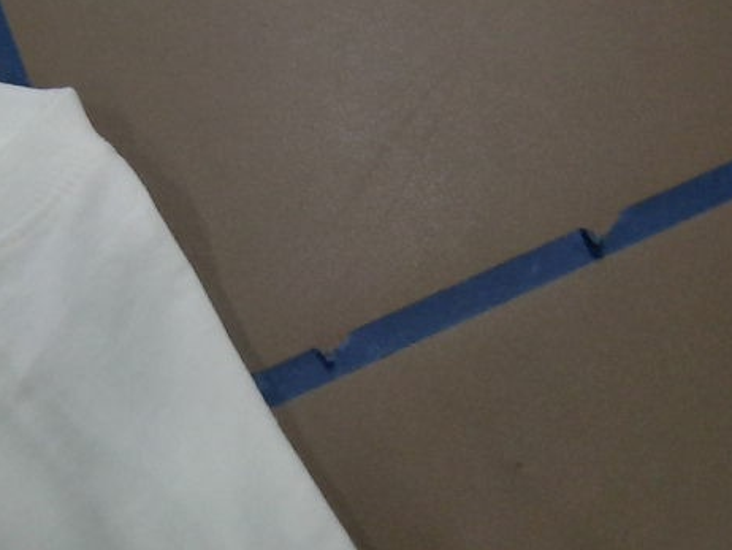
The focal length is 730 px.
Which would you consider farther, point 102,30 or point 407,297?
point 102,30

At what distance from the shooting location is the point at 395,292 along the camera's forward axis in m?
0.189

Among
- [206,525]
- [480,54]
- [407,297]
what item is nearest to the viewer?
[206,525]

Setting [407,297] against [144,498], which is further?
[407,297]

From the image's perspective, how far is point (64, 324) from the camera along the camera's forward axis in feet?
0.606

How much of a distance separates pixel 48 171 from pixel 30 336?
0.050 meters

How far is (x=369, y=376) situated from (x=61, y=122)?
0.118m

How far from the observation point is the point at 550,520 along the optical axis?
0.167 metres

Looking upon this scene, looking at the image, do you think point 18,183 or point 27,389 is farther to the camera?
point 18,183

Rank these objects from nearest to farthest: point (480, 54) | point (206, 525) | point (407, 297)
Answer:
point (206, 525), point (407, 297), point (480, 54)

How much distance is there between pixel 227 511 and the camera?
6.52 inches

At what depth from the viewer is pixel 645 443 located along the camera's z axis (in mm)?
175

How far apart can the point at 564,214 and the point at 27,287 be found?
144 millimetres

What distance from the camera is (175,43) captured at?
8.77 inches

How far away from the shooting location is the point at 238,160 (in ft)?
0.673

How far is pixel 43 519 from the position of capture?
0.543 ft

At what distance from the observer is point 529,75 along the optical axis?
21.5 cm

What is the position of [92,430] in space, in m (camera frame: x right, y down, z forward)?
(-0.067, 0.038, 0.174)

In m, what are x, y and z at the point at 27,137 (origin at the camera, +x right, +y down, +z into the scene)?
(-0.099, -0.040, 0.209)

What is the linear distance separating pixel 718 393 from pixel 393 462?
0.260ft

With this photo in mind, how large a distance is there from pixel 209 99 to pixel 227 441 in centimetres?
10.1

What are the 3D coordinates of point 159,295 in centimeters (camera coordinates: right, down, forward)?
(-5.4, 0.5, 18.8)

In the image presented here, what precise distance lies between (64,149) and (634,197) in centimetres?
15.9
